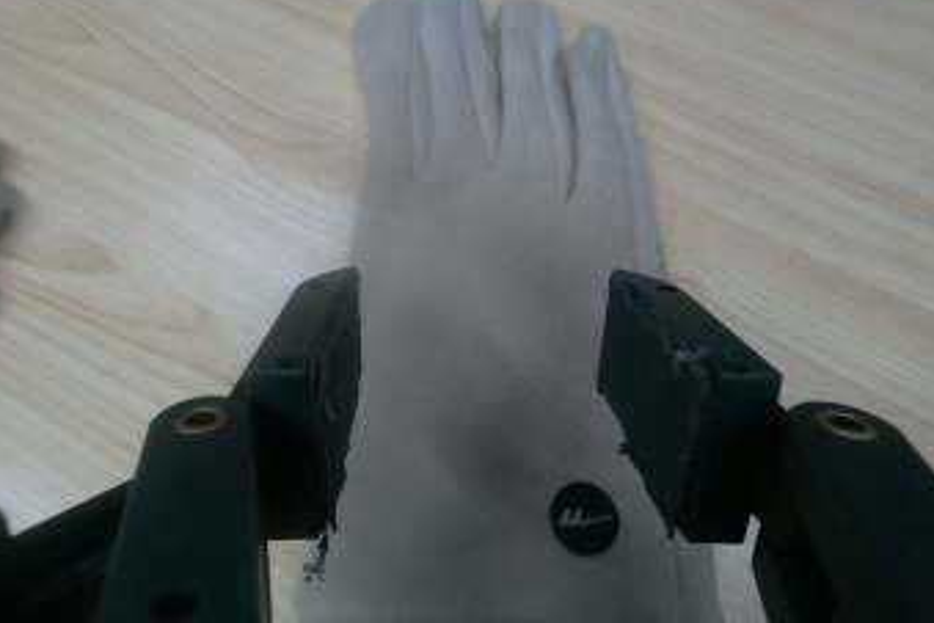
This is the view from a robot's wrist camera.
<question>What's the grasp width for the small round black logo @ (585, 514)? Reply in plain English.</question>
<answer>Around 1.4 cm across.</answer>
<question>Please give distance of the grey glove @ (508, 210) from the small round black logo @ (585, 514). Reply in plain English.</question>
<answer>My estimate is 8.0 cm.</answer>
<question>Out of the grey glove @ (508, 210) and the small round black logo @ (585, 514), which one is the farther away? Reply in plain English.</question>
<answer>The grey glove, it's more distant.</answer>
